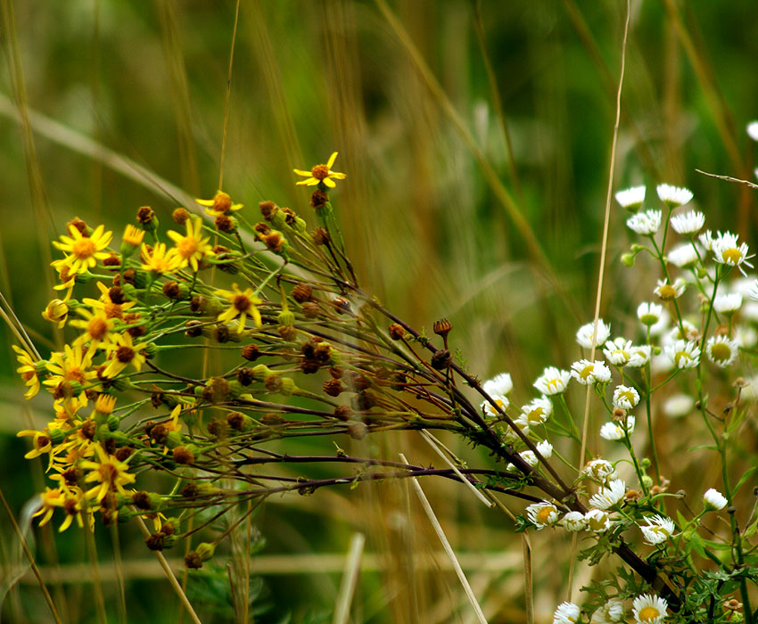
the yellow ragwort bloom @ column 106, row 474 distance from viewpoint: 15.2 inches
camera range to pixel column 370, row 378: 15.6 inches
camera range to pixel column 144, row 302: 15.7 inches
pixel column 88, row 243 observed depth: 16.0 inches
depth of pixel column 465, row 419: 15.9 inches
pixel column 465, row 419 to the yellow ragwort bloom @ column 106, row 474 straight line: 4.7 inches
